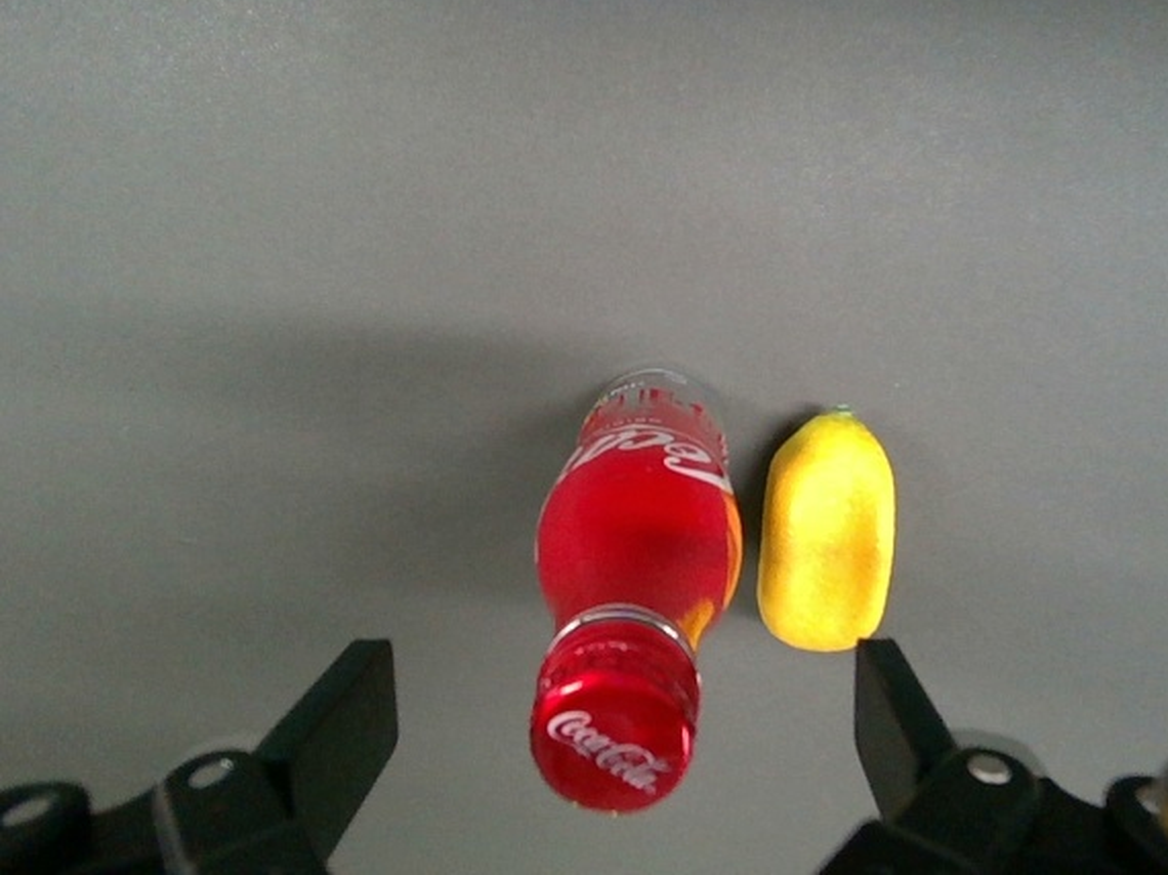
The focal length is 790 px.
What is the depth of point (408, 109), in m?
0.27
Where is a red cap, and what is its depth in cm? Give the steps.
Pixel: (611, 730)
Edges: (601, 807), (629, 609)
Size in the image = sqrt((629 - 601)^2 + (807 - 609)^2) = 200 px
True size: about 2.9 cm
Depth = focal length * true size / size in the image = 790 * 2.9 / 200 = 11.5 cm
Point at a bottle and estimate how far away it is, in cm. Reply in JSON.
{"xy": [640, 527], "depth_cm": 16.1}
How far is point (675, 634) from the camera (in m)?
0.13
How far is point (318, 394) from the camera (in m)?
0.29
